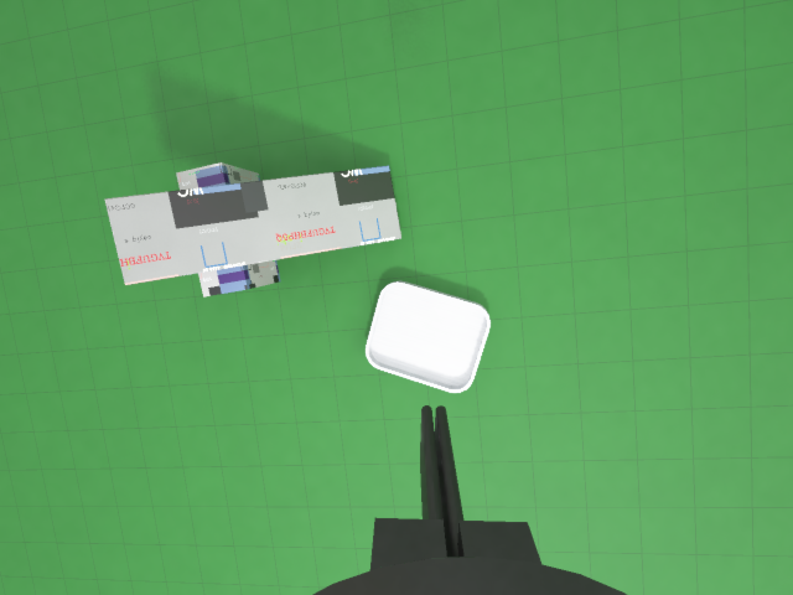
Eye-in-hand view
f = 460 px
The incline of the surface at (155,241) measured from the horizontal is 29 deg.
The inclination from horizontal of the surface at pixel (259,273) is 90 deg.
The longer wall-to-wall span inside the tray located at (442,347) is 0.07 m.
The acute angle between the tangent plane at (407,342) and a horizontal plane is 0 deg.
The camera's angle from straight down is 12 deg.
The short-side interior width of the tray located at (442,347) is 0.06 m.
